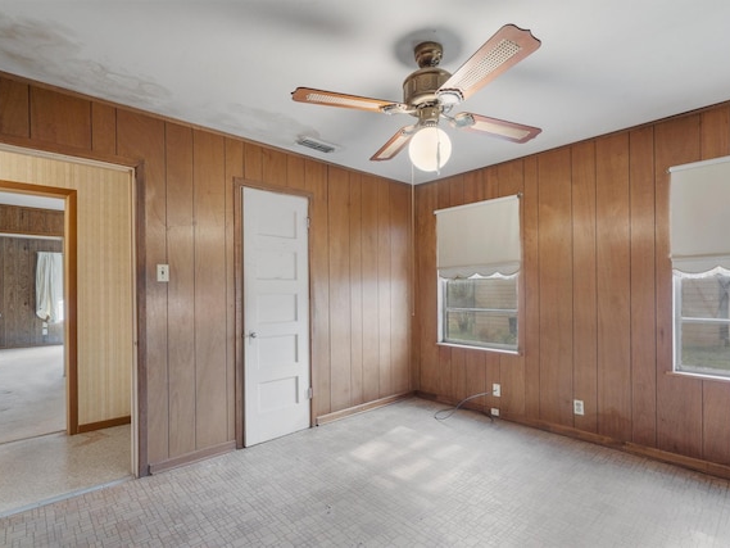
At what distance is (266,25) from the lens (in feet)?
6.07

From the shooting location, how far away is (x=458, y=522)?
216 centimetres

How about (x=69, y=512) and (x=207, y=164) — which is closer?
(x=69, y=512)

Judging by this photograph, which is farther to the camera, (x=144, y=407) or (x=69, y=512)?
(x=144, y=407)

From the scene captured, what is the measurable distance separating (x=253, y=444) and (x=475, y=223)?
9.55 ft

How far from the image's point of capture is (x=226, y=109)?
9.01 feet

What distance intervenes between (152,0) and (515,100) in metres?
2.07

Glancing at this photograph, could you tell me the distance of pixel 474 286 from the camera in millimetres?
4155

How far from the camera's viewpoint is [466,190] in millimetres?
4130

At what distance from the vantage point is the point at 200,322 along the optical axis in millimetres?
3035

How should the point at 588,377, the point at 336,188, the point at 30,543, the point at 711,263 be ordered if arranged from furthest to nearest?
the point at 336,188 > the point at 588,377 > the point at 711,263 > the point at 30,543

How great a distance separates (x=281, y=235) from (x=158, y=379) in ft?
4.86

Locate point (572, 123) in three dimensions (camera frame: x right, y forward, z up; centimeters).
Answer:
(157, 292, 113)

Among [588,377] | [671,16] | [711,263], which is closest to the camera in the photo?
[671,16]

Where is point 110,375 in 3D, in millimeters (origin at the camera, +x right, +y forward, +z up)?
(-2453, 3870, -980)

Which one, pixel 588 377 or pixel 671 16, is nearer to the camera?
pixel 671 16

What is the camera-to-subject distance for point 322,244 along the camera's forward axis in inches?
151

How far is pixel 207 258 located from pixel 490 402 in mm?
2941

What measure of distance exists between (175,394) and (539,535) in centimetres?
249

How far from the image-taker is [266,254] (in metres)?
3.42

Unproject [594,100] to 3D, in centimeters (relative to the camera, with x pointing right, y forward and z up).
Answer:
(152, 256, 115)

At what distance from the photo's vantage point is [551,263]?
11.4 feet

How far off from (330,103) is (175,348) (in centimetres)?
210
